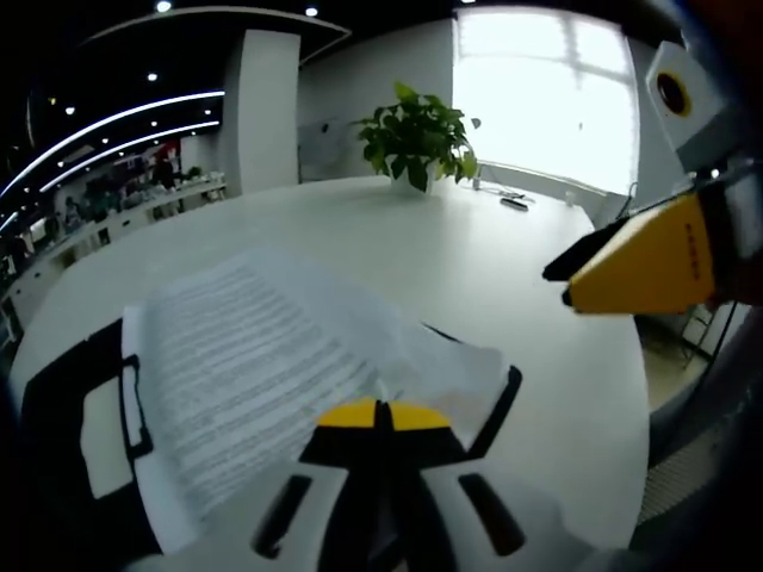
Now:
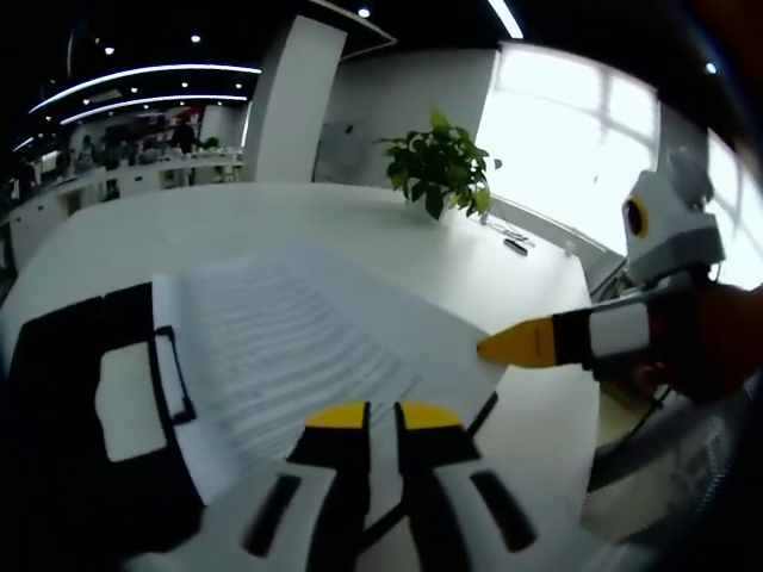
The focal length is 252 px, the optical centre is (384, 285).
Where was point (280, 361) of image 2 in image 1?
[236, 376]
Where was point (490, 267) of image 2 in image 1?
[490, 228]
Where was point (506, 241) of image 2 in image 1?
[503, 201]
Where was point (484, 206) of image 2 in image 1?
[472, 170]
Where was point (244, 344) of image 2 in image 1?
[200, 362]
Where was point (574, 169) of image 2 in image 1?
[557, 120]
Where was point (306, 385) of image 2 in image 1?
[264, 402]
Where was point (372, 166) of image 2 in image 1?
[354, 158]
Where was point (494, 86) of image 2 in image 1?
[458, 54]
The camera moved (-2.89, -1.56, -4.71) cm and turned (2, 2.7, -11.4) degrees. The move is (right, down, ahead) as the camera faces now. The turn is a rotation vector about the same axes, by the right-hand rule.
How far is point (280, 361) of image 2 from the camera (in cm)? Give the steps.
Match in image 1: (236, 376)
Lens distortion: too large to triangulate
Estimated depth ~ 16.6 cm
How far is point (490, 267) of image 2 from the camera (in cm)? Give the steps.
Match in image 1: (490, 228)
Lens distortion: too large to triangulate
Estimated depth ~ 51.9 cm
